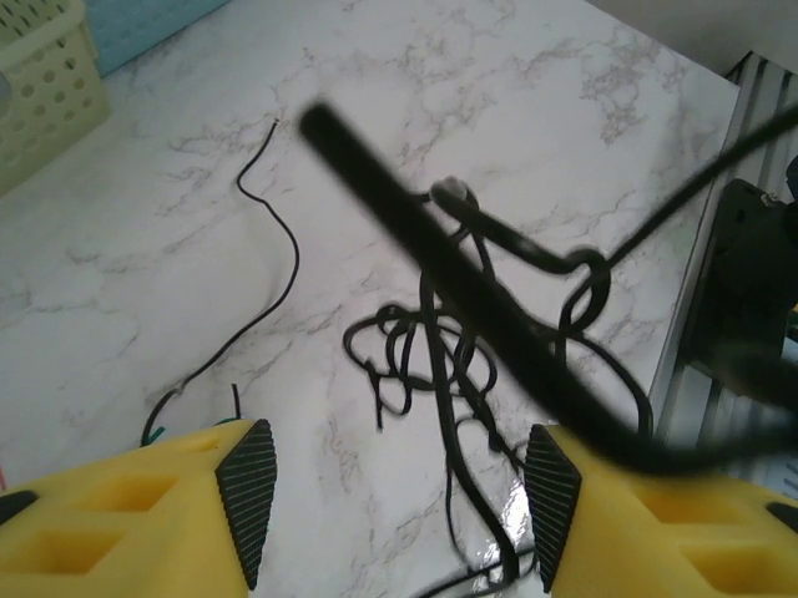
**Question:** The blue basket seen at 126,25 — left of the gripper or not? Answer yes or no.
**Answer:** yes

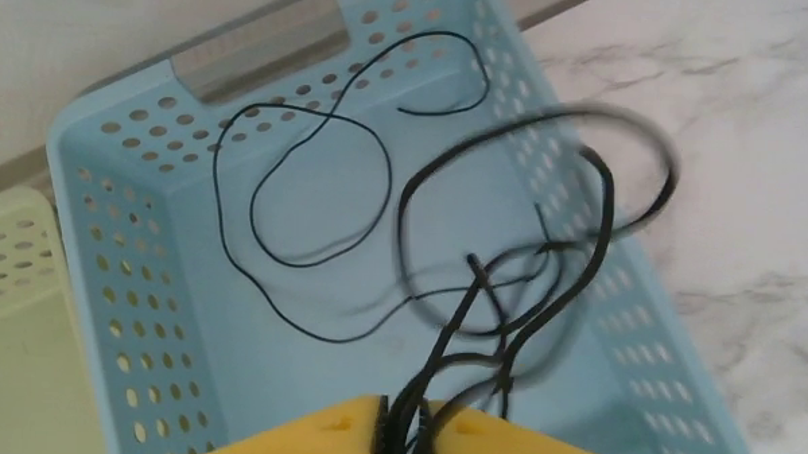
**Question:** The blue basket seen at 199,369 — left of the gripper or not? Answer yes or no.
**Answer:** yes

